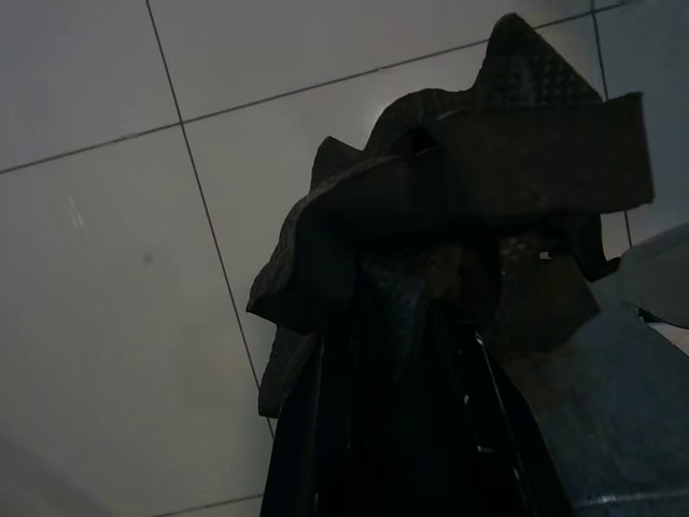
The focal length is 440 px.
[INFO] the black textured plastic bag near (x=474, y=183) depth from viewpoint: 8.1 cm
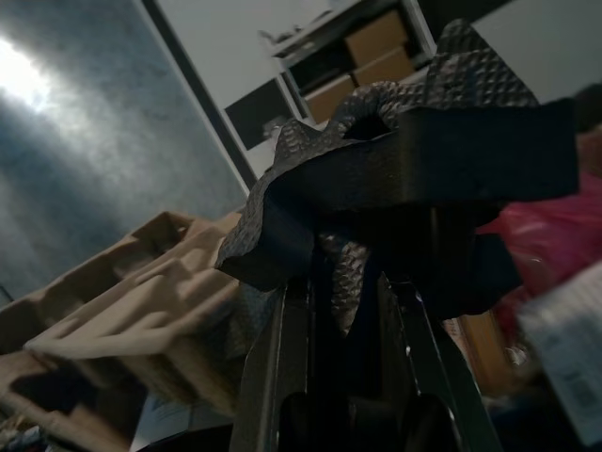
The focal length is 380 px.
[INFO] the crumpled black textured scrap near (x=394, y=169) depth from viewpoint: 8.4 cm
